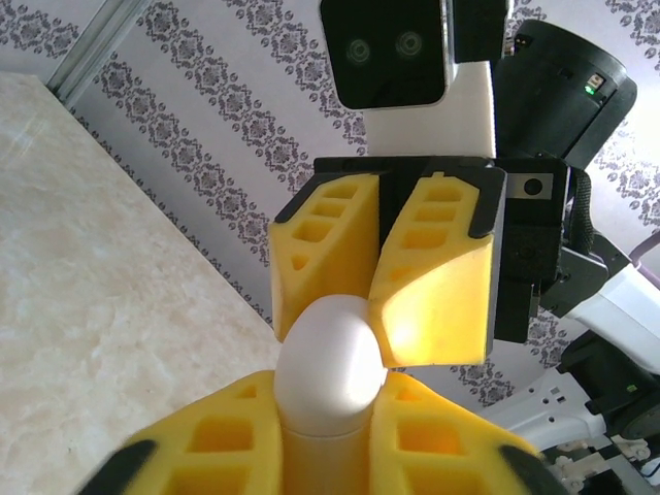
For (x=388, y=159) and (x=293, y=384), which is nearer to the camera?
(x=293, y=384)

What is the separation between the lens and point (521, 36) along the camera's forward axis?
19.7 centimetres

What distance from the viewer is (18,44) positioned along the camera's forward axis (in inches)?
23.80

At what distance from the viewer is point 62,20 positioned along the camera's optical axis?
626mm

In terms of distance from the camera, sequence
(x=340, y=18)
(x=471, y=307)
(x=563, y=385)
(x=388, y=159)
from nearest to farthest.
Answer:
(x=471, y=307) < (x=340, y=18) < (x=388, y=159) < (x=563, y=385)

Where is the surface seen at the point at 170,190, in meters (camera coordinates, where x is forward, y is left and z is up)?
(0.757, 0.285, 0.113)

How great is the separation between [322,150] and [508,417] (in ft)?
1.585

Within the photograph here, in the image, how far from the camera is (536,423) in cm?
40.4

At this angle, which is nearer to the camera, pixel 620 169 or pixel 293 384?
pixel 293 384

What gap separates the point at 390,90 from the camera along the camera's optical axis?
0.145m

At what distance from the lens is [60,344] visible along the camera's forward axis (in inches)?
15.38

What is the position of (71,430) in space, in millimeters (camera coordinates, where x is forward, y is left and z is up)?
(347, 218, -156)

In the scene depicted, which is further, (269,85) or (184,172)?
(184,172)

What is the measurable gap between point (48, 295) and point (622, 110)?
50.0 centimetres

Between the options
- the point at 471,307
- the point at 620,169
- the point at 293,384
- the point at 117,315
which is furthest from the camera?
the point at 620,169

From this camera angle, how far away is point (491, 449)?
0.203 ft

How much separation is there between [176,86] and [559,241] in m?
0.718

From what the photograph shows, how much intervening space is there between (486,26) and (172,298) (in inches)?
20.62

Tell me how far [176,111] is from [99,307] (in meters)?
0.408

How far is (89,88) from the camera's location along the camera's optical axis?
0.732 metres

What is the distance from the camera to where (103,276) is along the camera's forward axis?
19.37 inches

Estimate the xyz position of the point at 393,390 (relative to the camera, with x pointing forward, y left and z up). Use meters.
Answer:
(0.082, -0.014, -0.028)

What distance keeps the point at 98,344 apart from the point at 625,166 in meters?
0.765
